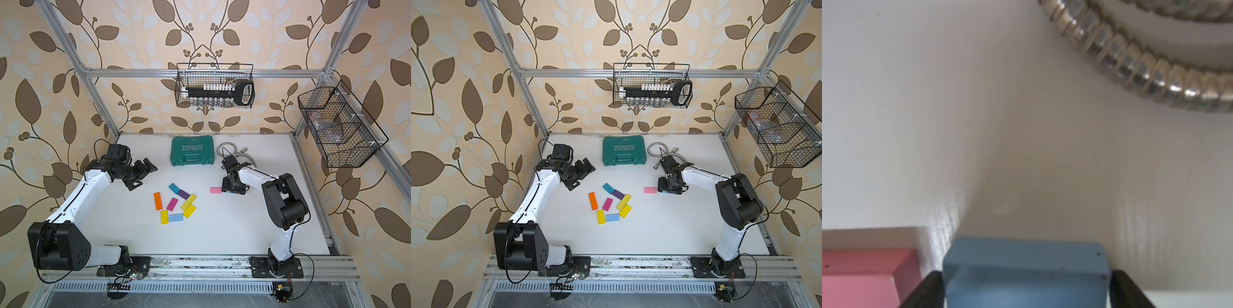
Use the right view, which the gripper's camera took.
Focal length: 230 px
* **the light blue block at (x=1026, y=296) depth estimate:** 85 millimetres
